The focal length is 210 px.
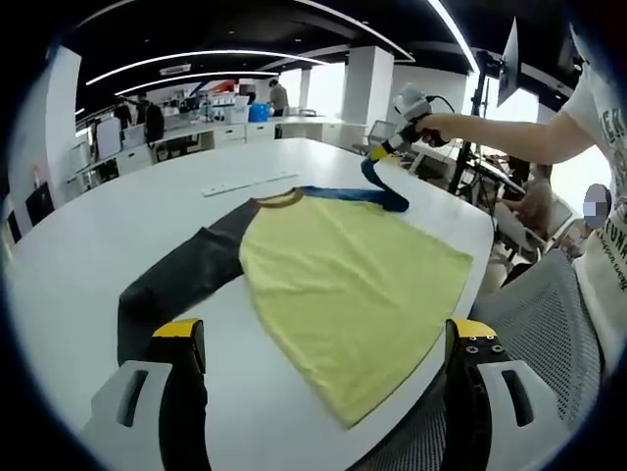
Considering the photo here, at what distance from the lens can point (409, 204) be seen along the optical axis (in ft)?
1.698

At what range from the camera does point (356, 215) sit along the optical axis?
44.3cm

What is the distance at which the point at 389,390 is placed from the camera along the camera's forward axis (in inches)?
6.23

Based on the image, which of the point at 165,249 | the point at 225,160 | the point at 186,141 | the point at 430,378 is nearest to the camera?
the point at 430,378

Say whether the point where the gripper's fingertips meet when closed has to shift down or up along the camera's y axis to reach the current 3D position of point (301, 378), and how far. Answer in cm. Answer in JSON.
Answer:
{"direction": "down", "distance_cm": 9.1}

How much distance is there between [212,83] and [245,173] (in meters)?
6.605

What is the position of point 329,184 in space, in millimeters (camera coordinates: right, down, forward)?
(21, -140, 584)

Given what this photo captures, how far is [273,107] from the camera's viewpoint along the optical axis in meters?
3.717

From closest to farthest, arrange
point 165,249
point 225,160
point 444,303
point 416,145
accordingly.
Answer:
point 444,303
point 165,249
point 225,160
point 416,145

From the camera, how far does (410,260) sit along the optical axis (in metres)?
0.331

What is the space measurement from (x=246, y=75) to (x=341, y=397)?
768.3 cm

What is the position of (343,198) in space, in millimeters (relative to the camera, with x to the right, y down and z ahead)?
(51, -86, 502)

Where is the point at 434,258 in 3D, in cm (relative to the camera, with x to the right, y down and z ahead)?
(20.5, 4.5, 34.0)

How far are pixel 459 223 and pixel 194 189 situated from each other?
0.747 metres

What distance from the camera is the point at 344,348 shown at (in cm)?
19.9

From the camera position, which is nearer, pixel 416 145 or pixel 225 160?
pixel 225 160

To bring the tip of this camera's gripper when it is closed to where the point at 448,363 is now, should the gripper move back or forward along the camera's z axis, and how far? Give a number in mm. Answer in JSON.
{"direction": "back", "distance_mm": 51}

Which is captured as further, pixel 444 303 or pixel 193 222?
pixel 193 222

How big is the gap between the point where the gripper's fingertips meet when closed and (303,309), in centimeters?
12.3

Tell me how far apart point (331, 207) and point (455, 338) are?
0.397 m

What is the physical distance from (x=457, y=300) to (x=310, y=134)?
3.340m

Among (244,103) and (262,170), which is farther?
(244,103)

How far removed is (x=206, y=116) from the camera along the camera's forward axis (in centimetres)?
413.7

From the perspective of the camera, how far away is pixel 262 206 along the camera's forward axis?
0.438m

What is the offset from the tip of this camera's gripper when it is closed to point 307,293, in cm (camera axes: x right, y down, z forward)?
(-1.7, 2.6, 13.4)

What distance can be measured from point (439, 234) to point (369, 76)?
4.464 metres

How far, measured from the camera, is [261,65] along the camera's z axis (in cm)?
487.5
